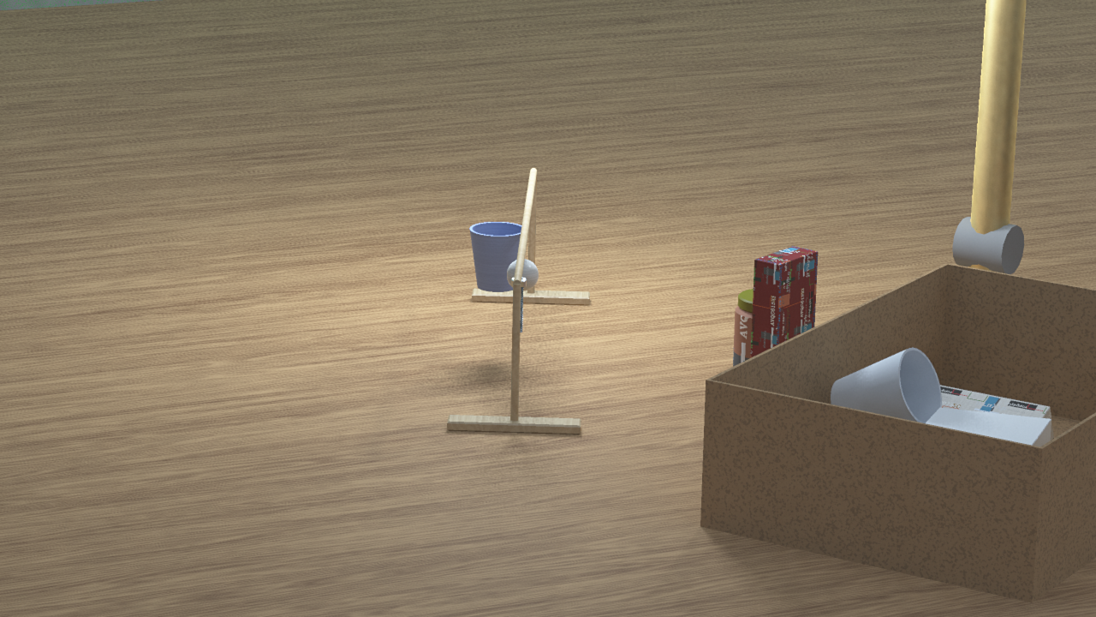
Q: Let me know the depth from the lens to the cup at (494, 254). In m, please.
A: 4.22 metres.
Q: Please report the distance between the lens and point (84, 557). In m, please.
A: 3.57 metres.
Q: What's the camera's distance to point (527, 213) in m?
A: 4.27 metres.
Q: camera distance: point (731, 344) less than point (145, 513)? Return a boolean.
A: False
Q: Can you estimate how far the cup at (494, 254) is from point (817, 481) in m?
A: 0.76 metres.
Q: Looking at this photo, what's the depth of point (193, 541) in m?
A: 3.62 metres.
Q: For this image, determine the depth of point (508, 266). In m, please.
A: 4.23 metres.
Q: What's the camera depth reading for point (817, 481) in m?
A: 3.61 metres.
